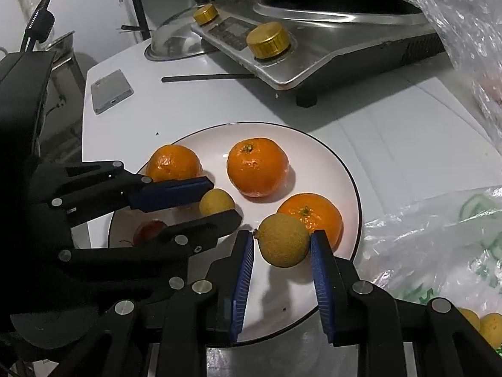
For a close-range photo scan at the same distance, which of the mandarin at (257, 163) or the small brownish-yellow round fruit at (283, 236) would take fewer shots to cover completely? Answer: the small brownish-yellow round fruit
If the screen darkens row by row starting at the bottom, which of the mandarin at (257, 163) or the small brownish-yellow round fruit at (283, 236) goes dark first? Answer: the small brownish-yellow round fruit
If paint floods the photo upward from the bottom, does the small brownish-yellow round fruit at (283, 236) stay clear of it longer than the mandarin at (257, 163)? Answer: no
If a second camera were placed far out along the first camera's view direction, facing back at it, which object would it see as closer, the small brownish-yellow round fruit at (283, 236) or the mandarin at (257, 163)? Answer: the mandarin
